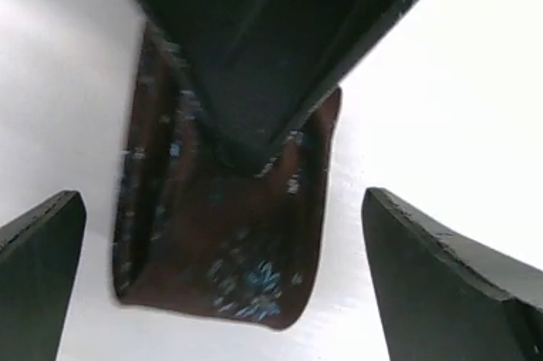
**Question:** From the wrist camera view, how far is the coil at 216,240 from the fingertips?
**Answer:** I estimate 1.2 centimeters.

